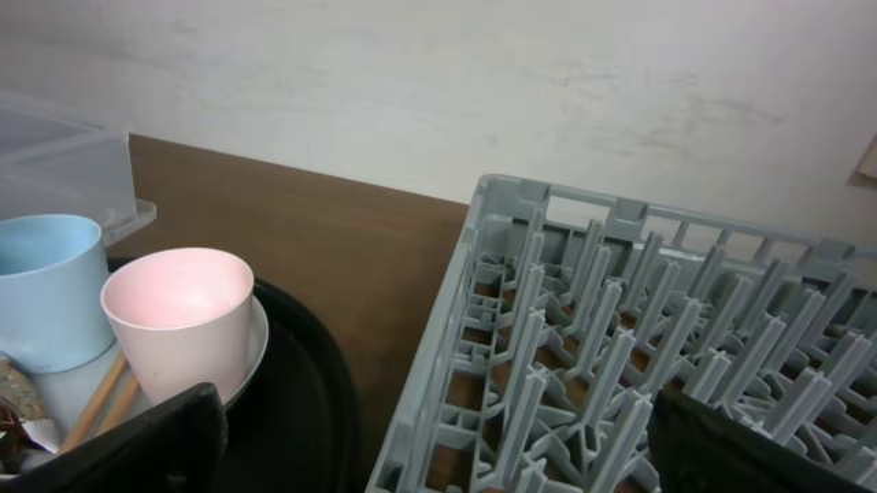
Must the jaws be moved left so they line up with the small pink cup?
[A] Yes
[B] No
A
How far forward is the small pink cup, measured from the fingertips along where the gripper points?
[A] 0.166m
[B] 0.311m
A
